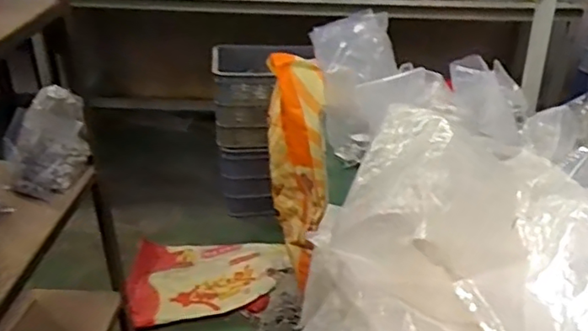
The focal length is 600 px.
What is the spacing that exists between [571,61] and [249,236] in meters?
1.476

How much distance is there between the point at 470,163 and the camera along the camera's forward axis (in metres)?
0.733

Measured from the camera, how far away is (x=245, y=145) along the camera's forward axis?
2197 millimetres

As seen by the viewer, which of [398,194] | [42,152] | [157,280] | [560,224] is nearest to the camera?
[560,224]

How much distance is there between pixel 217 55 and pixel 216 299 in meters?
0.907

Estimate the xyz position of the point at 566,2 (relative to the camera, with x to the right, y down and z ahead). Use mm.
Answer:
(1026, -613, 2203)

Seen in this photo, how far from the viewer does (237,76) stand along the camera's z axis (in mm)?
2137

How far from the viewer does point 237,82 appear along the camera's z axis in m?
2.133

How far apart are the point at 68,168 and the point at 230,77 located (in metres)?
0.926

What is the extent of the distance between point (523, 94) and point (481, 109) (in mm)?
212

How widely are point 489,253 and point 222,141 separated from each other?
1.499 m

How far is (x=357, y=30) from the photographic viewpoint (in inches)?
47.18

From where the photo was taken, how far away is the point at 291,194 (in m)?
1.677

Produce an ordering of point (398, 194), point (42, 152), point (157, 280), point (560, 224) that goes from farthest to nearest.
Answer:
point (157, 280), point (42, 152), point (398, 194), point (560, 224)

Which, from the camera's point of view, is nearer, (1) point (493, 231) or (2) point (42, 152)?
(1) point (493, 231)

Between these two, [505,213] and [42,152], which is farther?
[42,152]

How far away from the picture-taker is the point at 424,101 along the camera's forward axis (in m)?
1.212

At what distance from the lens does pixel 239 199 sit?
7.819 ft

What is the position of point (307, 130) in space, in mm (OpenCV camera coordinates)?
(39, -87, 1514)

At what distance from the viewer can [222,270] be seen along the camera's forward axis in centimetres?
199.7

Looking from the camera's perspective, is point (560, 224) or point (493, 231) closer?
point (560, 224)

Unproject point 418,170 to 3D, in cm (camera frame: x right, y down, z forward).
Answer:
(15.4, 0.7, 72.4)

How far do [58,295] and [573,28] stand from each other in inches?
79.70
